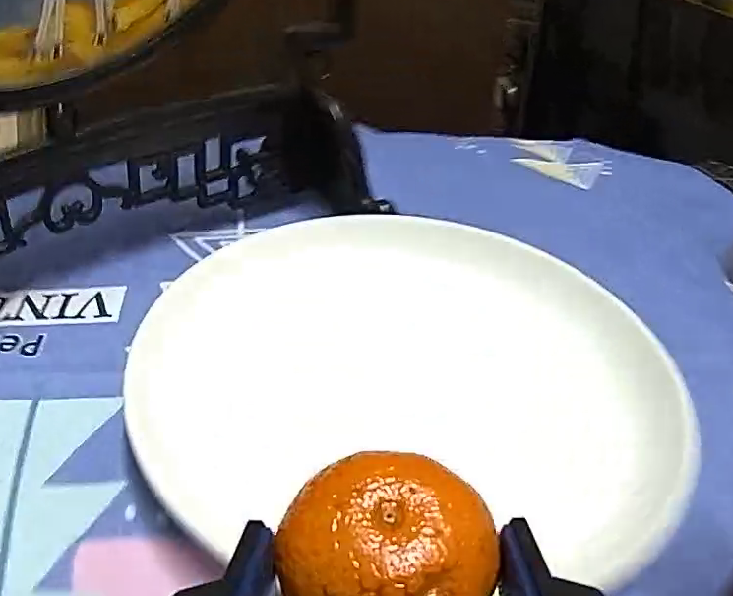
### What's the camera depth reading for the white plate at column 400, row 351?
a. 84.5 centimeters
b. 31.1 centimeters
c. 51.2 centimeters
b

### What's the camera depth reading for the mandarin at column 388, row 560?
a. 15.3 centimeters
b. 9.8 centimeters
b

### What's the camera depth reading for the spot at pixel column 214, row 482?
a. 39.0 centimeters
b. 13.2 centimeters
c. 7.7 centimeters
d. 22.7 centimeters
d

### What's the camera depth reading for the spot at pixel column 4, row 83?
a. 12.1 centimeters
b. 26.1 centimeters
b

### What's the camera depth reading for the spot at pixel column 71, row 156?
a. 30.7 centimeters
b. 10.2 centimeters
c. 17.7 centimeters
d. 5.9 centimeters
a

